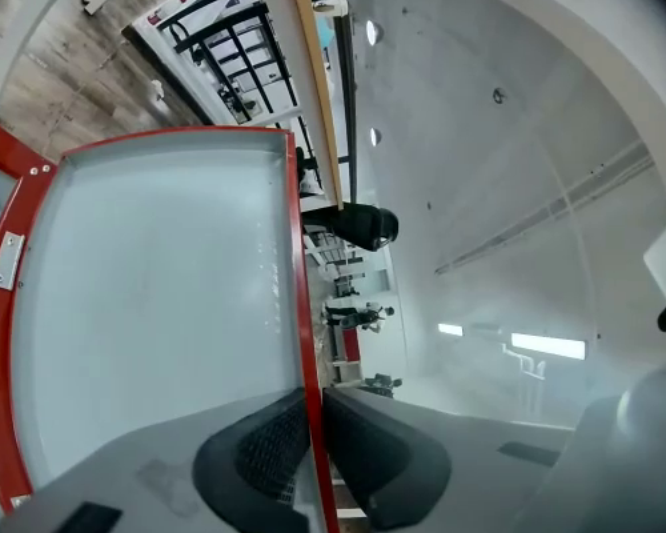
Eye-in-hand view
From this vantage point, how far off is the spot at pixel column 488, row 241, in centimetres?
Around 327.4 cm.
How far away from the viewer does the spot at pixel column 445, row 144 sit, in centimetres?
Around 386.8 cm.
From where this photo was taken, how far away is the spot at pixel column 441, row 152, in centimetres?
Around 410.4 cm.
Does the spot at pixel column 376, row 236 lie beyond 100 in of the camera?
No.
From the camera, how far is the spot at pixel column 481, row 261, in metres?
Around 3.612 m.
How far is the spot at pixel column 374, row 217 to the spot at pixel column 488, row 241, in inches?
Around 130.7 in.
